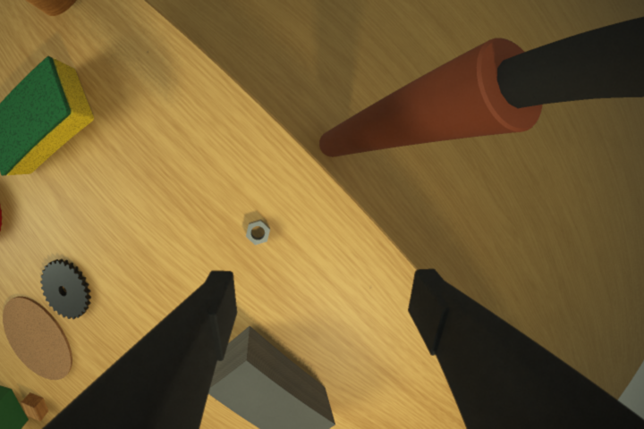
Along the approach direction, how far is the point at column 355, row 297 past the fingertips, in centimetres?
approx. 12.0 centimetres
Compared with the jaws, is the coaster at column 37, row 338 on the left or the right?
left
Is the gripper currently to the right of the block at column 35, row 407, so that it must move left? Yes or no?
yes
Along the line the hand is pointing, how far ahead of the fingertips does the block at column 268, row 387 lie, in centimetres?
approx. 5.5 centimetres
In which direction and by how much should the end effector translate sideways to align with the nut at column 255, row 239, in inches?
1.6 inches to the left
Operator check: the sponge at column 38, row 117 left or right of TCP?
left
